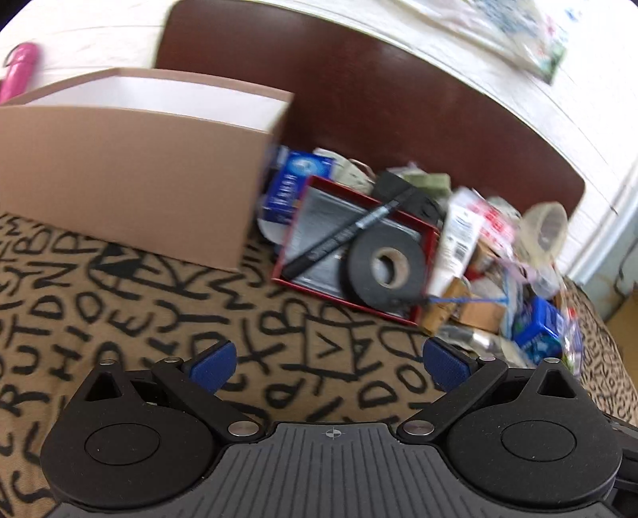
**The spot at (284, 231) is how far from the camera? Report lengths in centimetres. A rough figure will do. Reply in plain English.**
Approximately 28 centimetres.

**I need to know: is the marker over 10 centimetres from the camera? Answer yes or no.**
Yes.

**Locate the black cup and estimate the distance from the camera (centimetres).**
This photo doesn't show any black cup.

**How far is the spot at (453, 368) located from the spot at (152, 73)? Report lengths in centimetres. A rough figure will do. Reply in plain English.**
Somewhere around 50 centimetres.

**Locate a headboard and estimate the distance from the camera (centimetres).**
(399, 99), 38 centimetres

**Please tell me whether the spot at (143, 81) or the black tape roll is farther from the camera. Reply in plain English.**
The spot at (143, 81) sits farther back.

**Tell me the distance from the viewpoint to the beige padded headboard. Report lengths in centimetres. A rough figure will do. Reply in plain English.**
I don't see the beige padded headboard anywhere in the frame.

